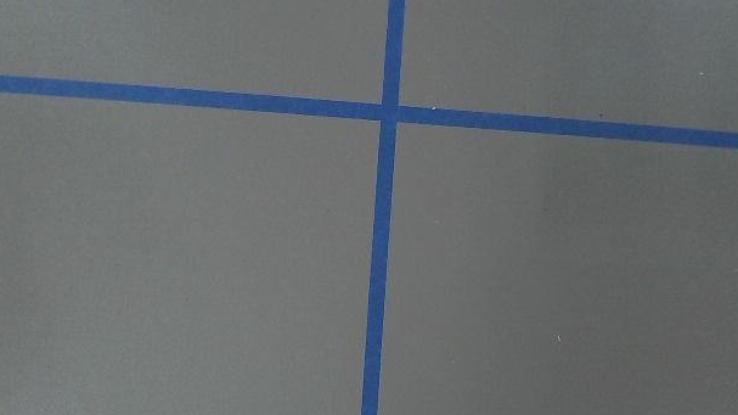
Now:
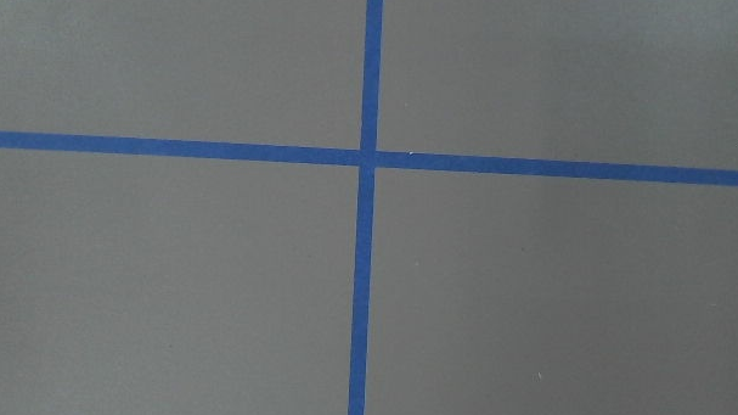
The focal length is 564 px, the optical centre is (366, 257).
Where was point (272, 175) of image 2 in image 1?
[293, 128]
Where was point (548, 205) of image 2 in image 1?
[568, 164]
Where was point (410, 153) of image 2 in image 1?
[431, 109]
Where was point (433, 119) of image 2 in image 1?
[455, 76]
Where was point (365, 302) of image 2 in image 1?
[383, 258]
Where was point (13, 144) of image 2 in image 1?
[30, 90]
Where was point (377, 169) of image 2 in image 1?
[399, 124]
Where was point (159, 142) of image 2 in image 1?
[179, 92]
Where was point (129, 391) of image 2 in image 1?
[145, 343]
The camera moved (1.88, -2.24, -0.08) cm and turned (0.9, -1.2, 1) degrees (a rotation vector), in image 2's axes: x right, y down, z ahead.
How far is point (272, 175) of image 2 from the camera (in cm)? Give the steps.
Match in image 1: (293, 128)
Lens distortion: small
With the camera's turn undone = (293, 128) rotated by (-0.9, 1.2, -1) degrees = (303, 139)
Parallax in y = 139 − 175 = -36 px
Pixels from centre = 139 − 257 = -118 px
Depth = (focal length × move down − pixels from centre × move ahead) ÷ parallax = (564 × (-2.24) − (-118) × (-0.08)) ÷ (-36) = (-1263.36 − 9.44) ÷ (-36) = -1272.8 ÷ (-36) = 35.4 cm
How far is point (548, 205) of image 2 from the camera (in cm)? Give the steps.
Match in image 1: (568, 164)
Lens distortion: small
With the camera's turn undone = (568, 164) rotated by (-0.9, 1.2, -1) degrees = (579, 169)
Parallax in y = 169 − 205 = -36 px
Pixels from centre = 169 − 257 = -88 px
Depth = (focal length × move down − pixels from centre × move ahead) ÷ parallax = (564 × (-2.24) − (-88) × (-0.08)) ÷ (-36) = (-1263.36 − 7.04) ÷ (-36) = -1270.4 ÷ (-36) = 35.3 cm
